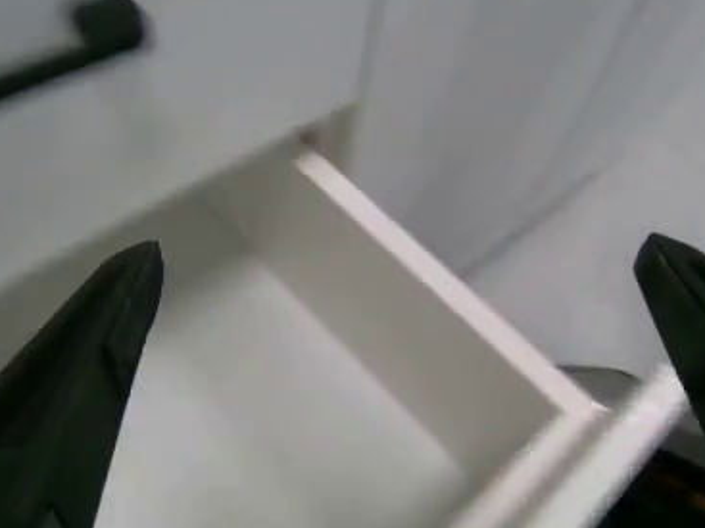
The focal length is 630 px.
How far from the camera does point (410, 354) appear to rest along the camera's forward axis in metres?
0.425

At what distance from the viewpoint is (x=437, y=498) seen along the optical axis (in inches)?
16.87

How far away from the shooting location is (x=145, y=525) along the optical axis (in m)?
0.395

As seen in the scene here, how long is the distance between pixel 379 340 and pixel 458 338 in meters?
0.076

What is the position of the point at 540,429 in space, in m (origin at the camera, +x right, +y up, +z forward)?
(0.112, -0.099, 0.368)

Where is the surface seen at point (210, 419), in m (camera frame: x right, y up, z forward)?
(-0.101, -0.110, 0.437)

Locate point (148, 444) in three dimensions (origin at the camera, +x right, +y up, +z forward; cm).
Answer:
(-13.9, -12.4, 42.2)

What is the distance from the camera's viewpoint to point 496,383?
378 mm

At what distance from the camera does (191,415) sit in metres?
0.436

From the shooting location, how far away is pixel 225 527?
1.318 ft

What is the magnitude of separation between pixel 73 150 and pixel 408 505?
1.046ft

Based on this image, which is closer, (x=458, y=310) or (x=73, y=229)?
(x=73, y=229)

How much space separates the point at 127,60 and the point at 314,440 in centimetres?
30.3

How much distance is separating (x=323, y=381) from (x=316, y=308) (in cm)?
5.6

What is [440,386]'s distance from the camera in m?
0.419

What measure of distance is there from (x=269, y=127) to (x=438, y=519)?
28.8 cm

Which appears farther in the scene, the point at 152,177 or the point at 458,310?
the point at 458,310

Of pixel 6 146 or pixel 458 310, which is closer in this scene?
pixel 6 146

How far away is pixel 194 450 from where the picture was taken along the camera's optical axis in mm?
425

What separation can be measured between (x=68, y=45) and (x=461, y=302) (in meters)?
0.253

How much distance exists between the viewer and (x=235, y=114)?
269 mm
